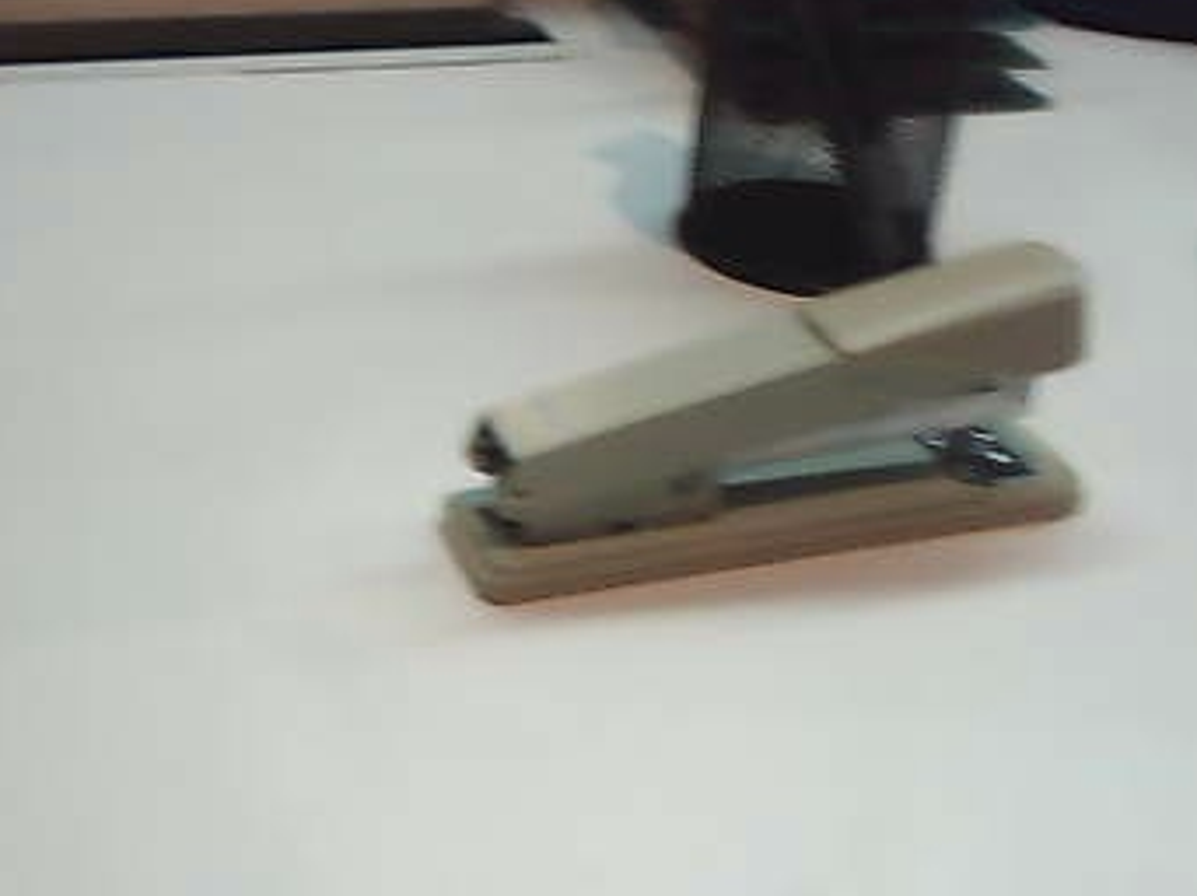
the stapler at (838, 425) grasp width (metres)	0.053
